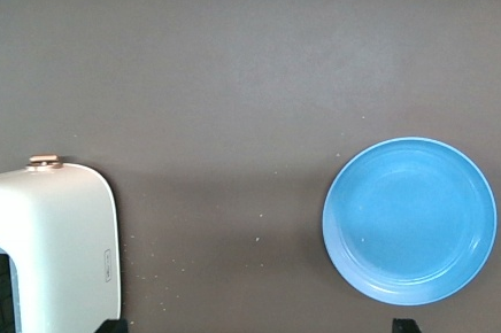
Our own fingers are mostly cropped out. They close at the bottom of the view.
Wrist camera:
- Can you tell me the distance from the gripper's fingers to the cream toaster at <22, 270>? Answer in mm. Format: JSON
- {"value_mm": 328}
